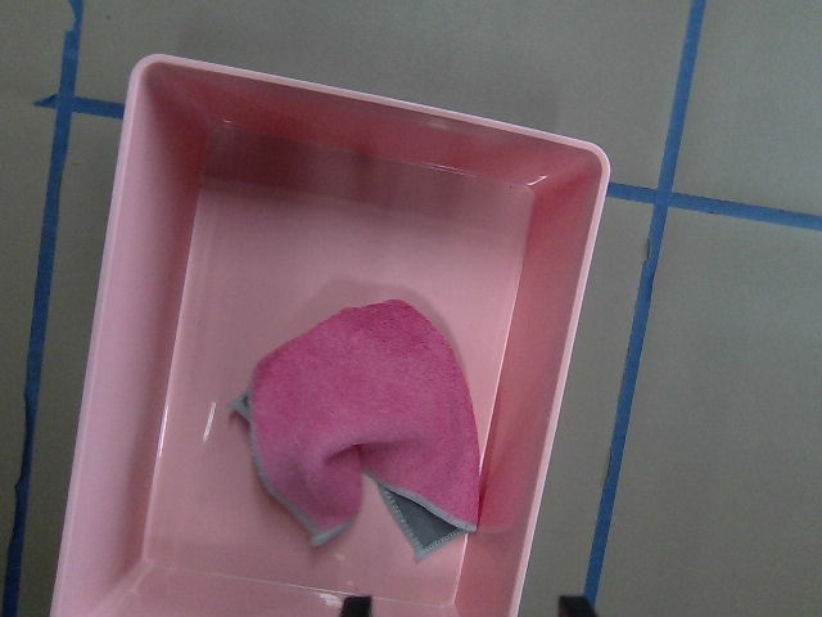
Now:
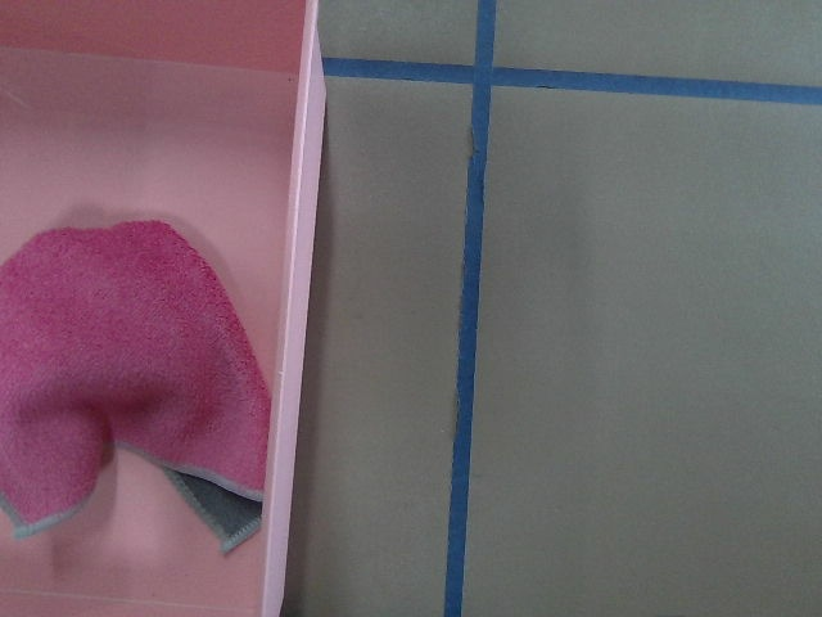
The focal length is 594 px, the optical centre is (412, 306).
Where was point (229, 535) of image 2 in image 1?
[423, 546]
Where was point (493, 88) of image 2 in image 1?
[670, 209]
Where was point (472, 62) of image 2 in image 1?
[655, 186]
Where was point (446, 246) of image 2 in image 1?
[617, 332]
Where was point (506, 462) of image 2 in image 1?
[642, 504]
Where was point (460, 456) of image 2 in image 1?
[607, 497]
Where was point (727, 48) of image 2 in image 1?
out of view
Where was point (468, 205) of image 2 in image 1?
[638, 301]
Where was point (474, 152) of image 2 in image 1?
[648, 259]
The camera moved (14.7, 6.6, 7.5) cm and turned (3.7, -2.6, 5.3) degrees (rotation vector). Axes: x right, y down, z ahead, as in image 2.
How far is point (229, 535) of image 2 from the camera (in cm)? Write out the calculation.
In image 1: (423, 546)
Lens distortion: small
Corrected for the turn = (423, 546) rotated by (-3.7, 2.6, -5.3) degrees = (475, 589)
Shift in x = 475 − 229 = 246 px
Pixels from centre = 475 − 412 = 63 px
Depth = (focal length × move right − pixels from centre × move ahead) / shift = (594 × 14.7 − 63 × 7.5) / 246 = (8731.8 − 472.5) / 246 = 8259.3 / 246 = 33.6 cm
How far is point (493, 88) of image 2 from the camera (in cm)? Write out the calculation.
In image 1: (670, 209)
Lens distortion: small
Corrected for the turn = (670, 209) rotated by (-3.7, 2.6, -5.3) degrees = (691, 222)
Shift in x = 691 − 493 = 198 px
Pixels from centre = 691 − 412 = 279 px
Depth = (focal length × move right − pixels from centre × move ahead) / shift = (594 × 14.7 − 279 × 7.5) / 198 = (8731.8 − 2092.5) / 198 = 6639.3 / 198 = 33.5 cm
